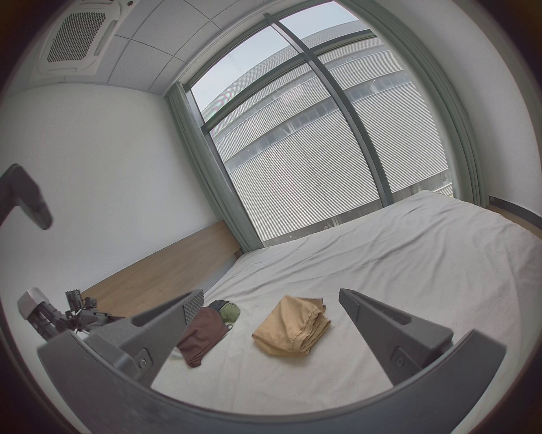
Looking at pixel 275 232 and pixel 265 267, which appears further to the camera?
pixel 275 232

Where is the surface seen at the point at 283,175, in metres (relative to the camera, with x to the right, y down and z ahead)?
(0.128, -0.419, 1.451)

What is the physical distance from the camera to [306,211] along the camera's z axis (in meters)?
1.449

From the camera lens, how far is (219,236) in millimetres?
1525

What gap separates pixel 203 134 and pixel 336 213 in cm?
170.4

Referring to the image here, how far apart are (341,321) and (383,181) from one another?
1159mm

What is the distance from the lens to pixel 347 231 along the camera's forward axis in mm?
1030

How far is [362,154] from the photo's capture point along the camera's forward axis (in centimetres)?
113.9

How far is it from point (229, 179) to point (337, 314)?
1.636m

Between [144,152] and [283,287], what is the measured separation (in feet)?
5.695

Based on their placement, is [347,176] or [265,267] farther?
[347,176]

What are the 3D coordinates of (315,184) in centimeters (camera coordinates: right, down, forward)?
(43.1, -31.5, 136.1)

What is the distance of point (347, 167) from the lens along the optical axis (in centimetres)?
122.1

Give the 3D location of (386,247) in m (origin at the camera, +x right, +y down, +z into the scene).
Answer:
(0.577, 0.151, 0.609)

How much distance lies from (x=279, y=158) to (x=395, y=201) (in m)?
1.162

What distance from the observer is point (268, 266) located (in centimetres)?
109.7

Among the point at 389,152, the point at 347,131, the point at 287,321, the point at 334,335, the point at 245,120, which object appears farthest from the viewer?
the point at 245,120

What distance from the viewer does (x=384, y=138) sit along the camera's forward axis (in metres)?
0.944

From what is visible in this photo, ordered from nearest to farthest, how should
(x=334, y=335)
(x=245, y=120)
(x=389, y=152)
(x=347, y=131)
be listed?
(x=334, y=335) < (x=389, y=152) < (x=347, y=131) < (x=245, y=120)

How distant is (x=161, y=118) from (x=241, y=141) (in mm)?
1156

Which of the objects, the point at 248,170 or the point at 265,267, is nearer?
the point at 265,267

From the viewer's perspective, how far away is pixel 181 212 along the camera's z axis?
1.310 meters

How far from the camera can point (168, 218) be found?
3.830 feet
